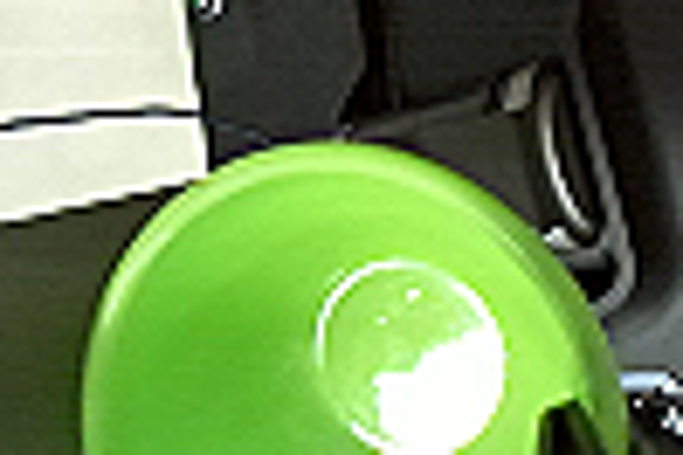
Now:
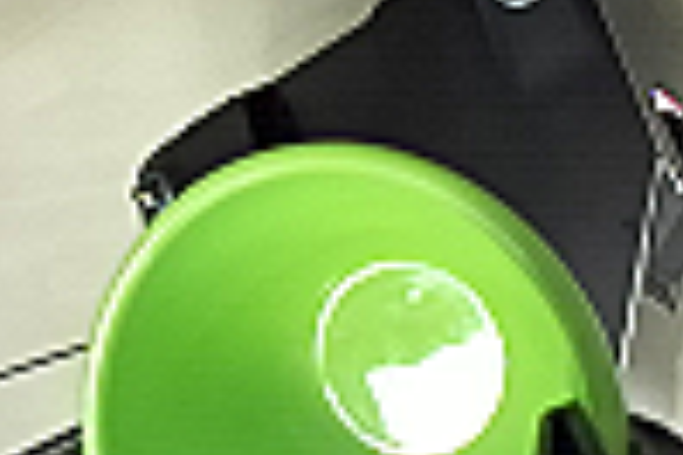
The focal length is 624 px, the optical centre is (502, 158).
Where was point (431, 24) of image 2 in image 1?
out of view
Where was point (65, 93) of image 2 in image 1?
out of view
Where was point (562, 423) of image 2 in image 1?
on the gripper
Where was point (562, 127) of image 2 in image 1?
out of view
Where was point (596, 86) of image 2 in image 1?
out of view
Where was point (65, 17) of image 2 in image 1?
out of view
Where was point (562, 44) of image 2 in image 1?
out of view
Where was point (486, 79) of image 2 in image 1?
out of view
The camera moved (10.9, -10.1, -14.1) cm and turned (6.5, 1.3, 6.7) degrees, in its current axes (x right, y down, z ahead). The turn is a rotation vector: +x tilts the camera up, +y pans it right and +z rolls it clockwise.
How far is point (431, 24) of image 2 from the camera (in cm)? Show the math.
Same point in image 1: out of view, so can't triangulate
Depth by eye ≈ 58.2 cm
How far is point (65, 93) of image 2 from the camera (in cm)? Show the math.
Same point in image 1: out of view, so can't triangulate
Depth by eye ≈ 125.9 cm
